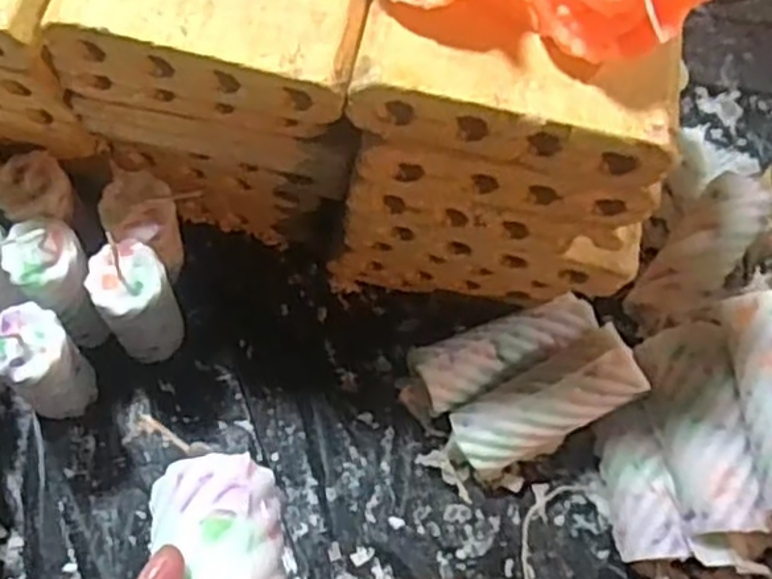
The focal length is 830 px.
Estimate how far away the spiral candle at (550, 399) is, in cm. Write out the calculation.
Opposite edges: (461, 455), (633, 353)
True span ~ 14.3 cm
Apparent span = sqrt((633 - 461)**2 + (455 - 353)**2) = 200 px
Distance from the camera = focal length * true span / apparent span = 830 * 14.3 / 200 = 59.3 cm
